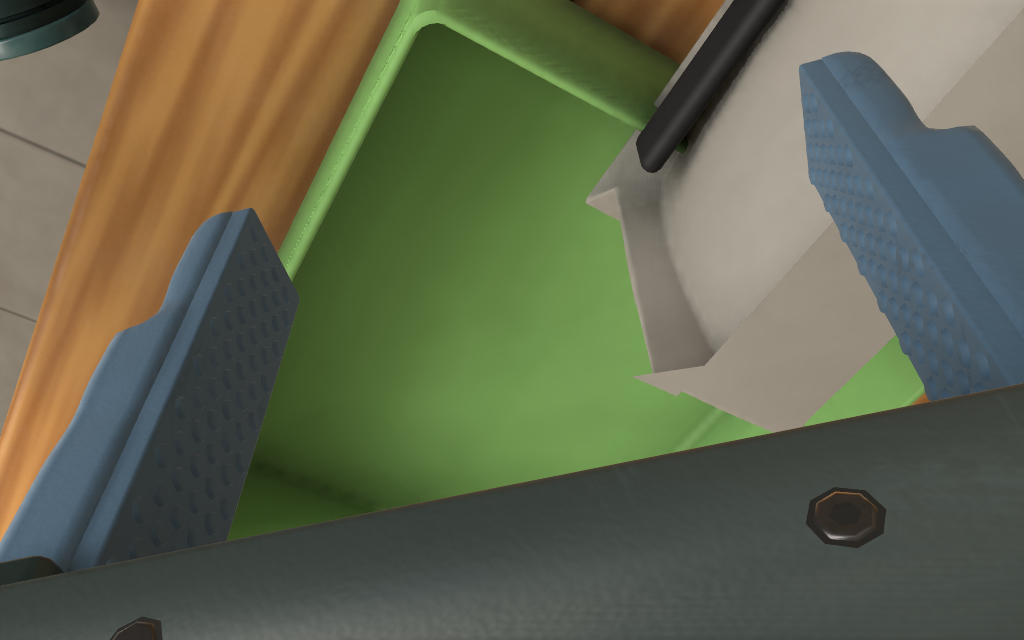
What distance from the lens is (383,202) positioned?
455mm

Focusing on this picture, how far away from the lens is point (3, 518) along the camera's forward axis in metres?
0.599

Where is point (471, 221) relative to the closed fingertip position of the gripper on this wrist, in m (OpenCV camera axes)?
(-0.023, -0.028, 0.311)

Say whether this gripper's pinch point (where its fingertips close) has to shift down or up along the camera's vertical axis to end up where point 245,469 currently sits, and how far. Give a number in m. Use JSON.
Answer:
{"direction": "down", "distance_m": 0.042}

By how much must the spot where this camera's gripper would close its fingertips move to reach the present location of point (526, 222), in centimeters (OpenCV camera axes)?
(0.5, -2.8, 31.2)

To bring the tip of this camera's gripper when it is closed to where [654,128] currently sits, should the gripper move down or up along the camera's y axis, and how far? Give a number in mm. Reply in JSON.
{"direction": "up", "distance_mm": 45}

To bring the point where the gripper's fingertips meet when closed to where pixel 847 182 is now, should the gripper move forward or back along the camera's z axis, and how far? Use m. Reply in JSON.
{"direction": "back", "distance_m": 0.031}

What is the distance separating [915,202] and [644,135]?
22.7 cm

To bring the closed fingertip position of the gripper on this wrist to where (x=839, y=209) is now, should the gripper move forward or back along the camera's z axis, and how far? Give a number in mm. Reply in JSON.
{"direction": "back", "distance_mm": 22}

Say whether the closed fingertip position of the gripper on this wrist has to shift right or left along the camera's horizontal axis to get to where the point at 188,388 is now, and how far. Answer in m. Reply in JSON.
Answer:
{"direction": "left", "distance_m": 0.045}

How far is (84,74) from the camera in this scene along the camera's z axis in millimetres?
1167

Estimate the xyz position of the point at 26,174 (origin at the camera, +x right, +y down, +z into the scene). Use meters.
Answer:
(-0.659, -0.198, 1.251)

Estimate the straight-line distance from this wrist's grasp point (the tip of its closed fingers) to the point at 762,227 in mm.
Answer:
128

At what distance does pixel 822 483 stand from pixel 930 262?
1.75 inches

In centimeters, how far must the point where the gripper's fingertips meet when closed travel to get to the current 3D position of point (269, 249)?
4.4

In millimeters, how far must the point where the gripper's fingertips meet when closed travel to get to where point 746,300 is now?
128

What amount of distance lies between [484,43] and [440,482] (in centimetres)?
33.2

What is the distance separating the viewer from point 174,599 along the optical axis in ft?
0.226

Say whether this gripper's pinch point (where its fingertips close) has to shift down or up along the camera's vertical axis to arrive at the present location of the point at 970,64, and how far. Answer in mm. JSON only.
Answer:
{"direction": "up", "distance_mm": 38}

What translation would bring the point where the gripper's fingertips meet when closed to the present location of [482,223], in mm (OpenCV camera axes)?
(-18, -27, 312)
